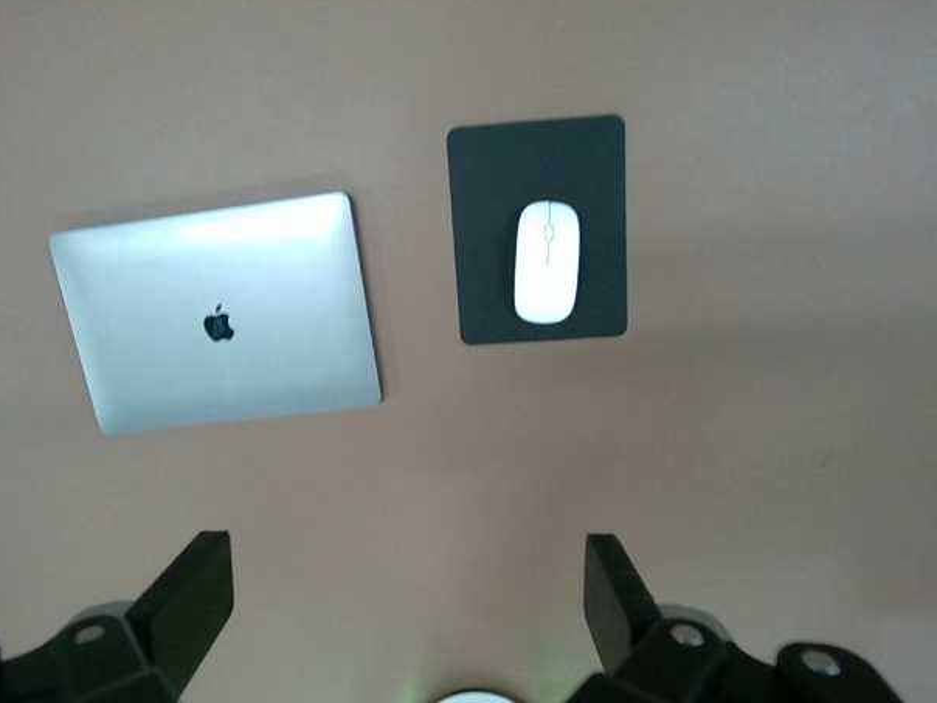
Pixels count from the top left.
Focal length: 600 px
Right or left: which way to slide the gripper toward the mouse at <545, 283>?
right
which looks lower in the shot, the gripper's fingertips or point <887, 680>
point <887, 680>
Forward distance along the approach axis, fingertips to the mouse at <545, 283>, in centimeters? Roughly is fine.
41
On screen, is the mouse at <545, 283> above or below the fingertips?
above
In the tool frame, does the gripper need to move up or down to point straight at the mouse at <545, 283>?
up
